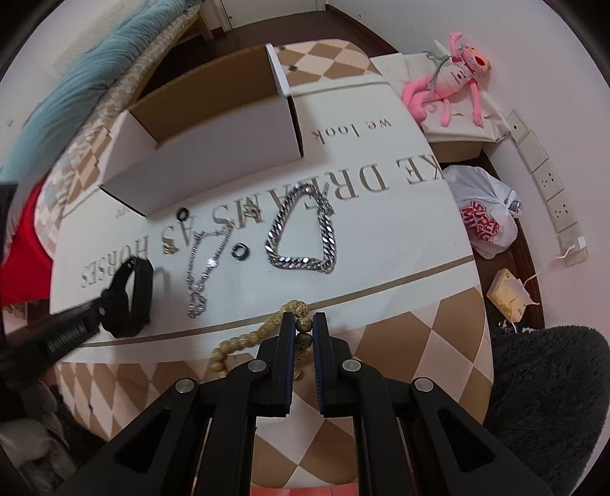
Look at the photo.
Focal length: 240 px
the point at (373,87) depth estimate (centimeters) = 21.7
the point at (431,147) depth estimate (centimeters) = 51.2
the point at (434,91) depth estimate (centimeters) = 49.0
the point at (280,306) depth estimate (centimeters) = 16.7
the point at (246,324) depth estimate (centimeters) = 16.7
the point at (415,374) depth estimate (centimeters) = 14.1
